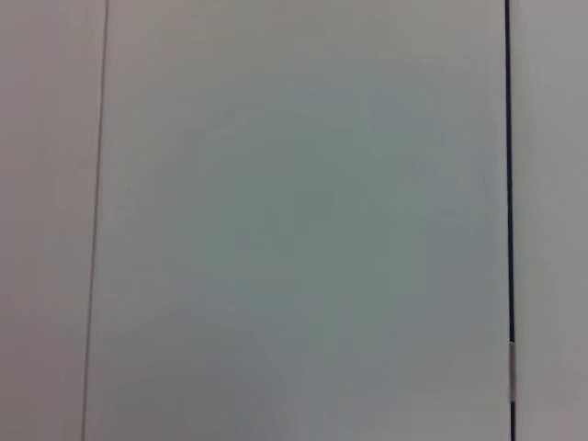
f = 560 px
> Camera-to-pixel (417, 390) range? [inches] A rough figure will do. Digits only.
18
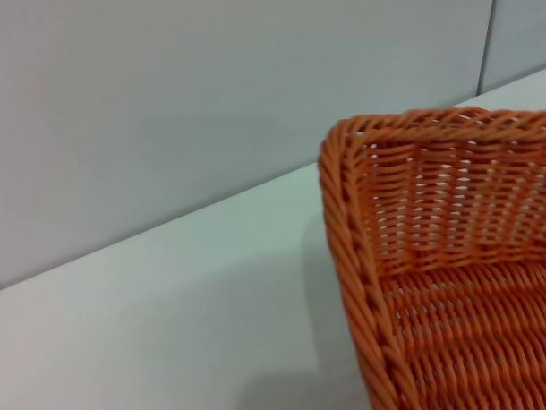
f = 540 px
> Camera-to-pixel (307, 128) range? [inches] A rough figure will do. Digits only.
16
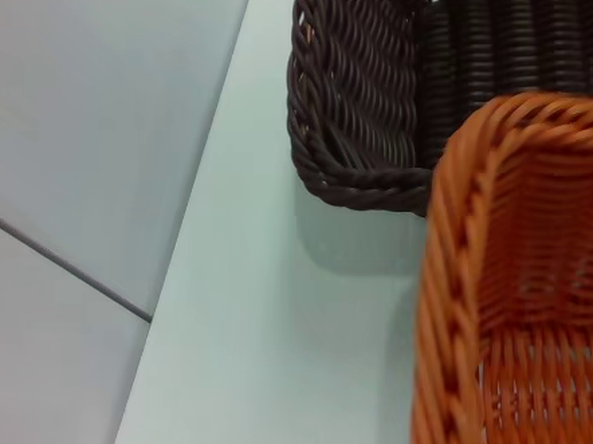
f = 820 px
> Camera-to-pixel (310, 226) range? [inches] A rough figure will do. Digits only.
17
